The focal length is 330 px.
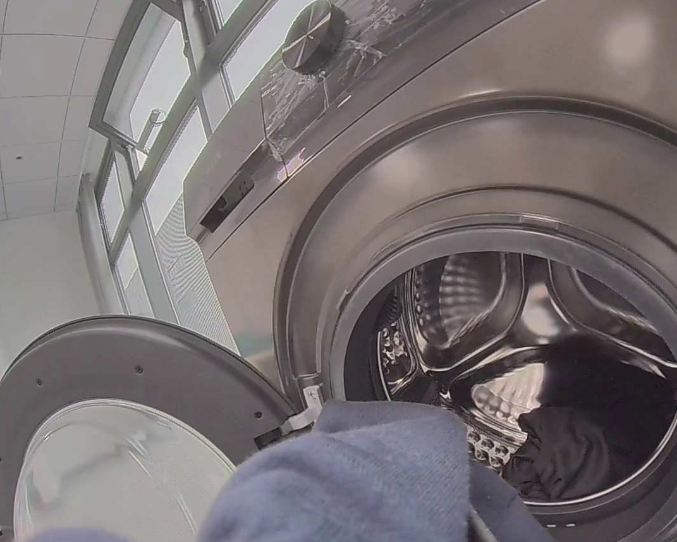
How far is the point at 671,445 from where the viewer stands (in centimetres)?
15.7

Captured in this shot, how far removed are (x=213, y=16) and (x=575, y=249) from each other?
2.15m

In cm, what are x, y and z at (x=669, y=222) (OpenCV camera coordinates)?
(16.9, -2.9, 11.7)

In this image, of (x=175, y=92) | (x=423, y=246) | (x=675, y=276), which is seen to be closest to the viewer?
(x=675, y=276)

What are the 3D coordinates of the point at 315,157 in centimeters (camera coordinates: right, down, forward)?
(-2.0, -9.1, 26.1)

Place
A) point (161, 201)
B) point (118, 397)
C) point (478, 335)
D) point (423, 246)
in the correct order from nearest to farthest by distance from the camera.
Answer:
1. point (423, 246)
2. point (118, 397)
3. point (478, 335)
4. point (161, 201)

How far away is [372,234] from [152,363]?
0.821 feet

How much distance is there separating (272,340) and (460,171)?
26.5 centimetres

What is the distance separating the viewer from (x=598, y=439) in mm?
253

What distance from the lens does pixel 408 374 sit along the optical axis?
1.923 ft

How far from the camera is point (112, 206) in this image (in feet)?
9.25

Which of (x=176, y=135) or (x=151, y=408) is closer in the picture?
(x=151, y=408)

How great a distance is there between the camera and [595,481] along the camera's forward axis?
0.755ft

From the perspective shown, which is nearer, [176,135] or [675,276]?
[675,276]

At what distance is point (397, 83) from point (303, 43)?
88mm

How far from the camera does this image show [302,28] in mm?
225

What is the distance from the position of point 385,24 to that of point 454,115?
0.08 m

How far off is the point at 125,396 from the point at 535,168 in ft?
1.31

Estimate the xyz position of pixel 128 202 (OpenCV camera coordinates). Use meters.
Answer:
(-1.735, -0.573, 2.514)

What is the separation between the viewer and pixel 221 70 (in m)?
1.59

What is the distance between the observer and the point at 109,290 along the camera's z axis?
10.082 feet

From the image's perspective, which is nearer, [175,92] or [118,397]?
[118,397]

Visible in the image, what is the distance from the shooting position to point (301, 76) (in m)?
0.25
